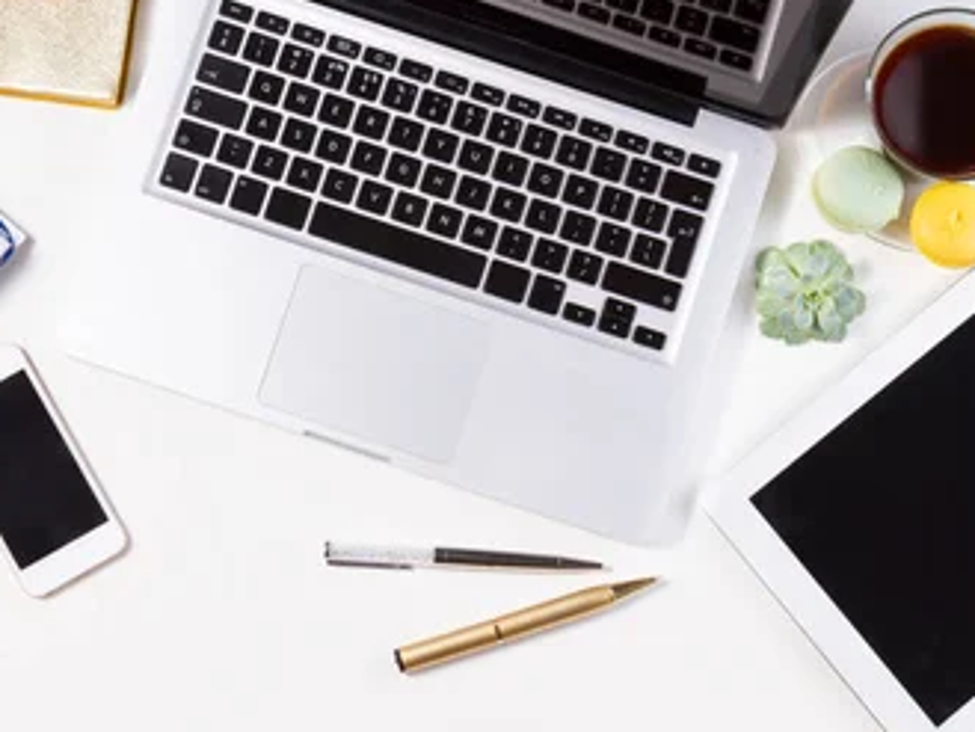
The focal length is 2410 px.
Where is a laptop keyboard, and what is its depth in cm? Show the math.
Pixel: (437, 176)
Opposite edges: (188, 93), (691, 259)
Apparent size = sqrt((691 - 188)^2 + (259 - 93)^2) = 530 px
Physical size ≈ 27.6 cm
Depth = focal length * physical size / apparent size = 2410 * 27.6 / 530 = 125.5 cm
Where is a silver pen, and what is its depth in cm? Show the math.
Pixel: (446, 558)
Opposite edges: (327, 552), (603, 567)
Apparent size = sqrt((603 - 327)^2 + (567 - 552)^2) = 276 px
Physical size ≈ 14.4 cm
Depth = focal length * physical size / apparent size = 2410 * 14.4 / 276 = 125.7 cm
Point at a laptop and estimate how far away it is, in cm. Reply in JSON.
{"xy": [454, 146], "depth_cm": 125.8}
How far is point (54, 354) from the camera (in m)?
1.272
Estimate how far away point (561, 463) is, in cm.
124.2
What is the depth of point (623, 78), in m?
1.252
